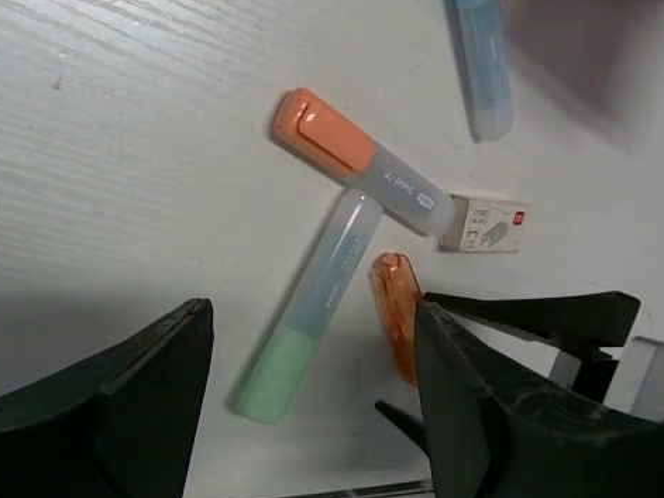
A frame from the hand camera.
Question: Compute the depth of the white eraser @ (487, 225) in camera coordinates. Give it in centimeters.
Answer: Approximately 31.3 centimetres

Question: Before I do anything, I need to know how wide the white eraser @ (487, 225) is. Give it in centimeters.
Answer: Approximately 3.0 centimetres

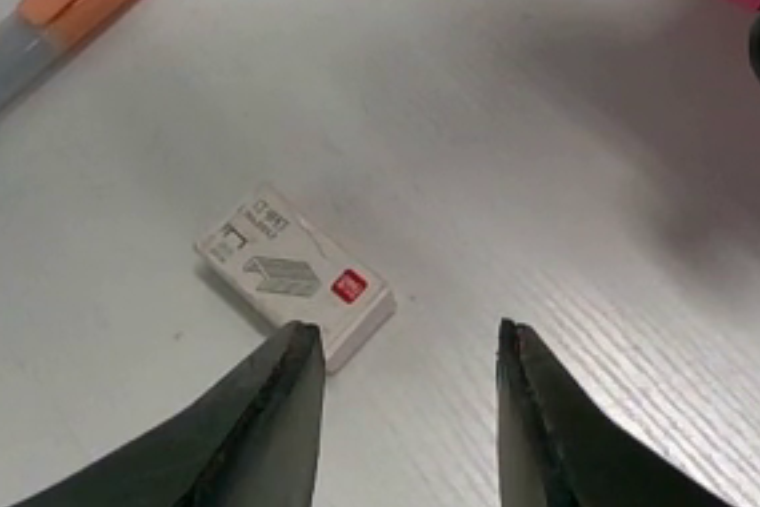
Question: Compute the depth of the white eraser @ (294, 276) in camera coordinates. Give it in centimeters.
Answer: Approximately 30.6 centimetres

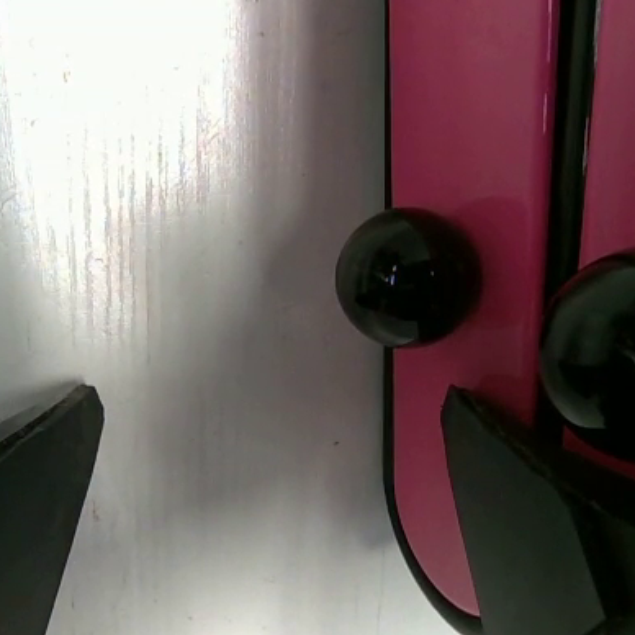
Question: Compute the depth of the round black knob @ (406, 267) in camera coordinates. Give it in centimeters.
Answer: Approximately 12.9 centimetres

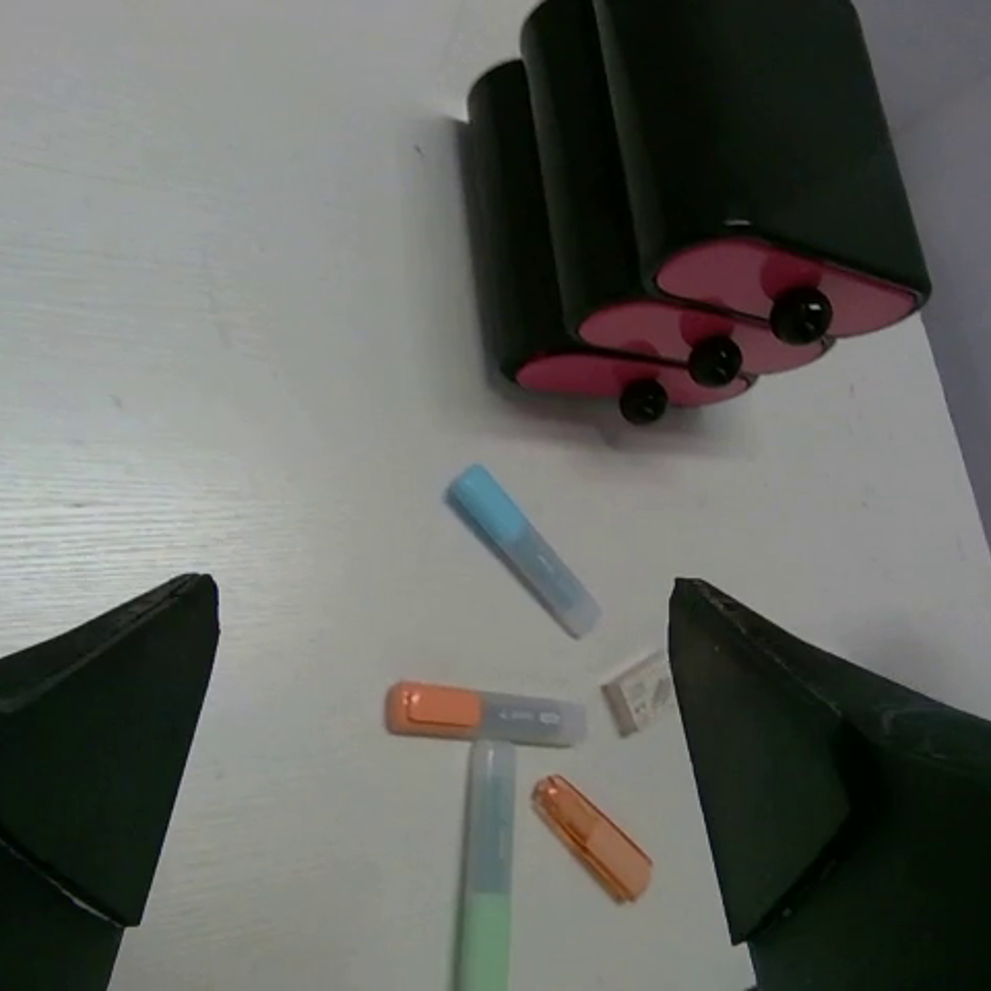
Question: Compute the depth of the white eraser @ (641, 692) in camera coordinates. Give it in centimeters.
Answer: Approximately 47.3 centimetres

